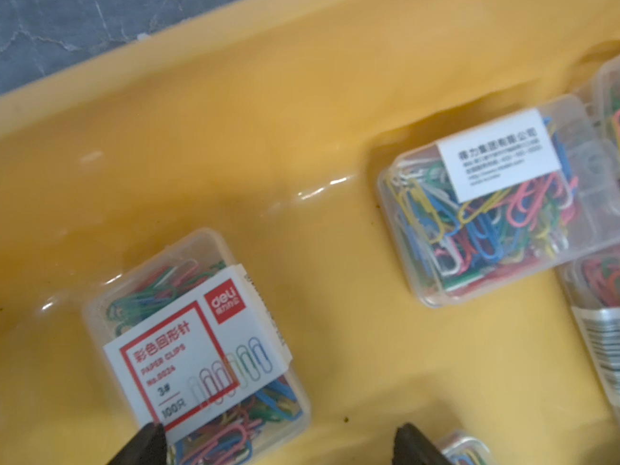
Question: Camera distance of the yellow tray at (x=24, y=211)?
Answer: 0.076 m

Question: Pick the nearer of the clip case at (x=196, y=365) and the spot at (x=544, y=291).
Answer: the clip case at (x=196, y=365)

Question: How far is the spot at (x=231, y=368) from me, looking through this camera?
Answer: 0.094 m

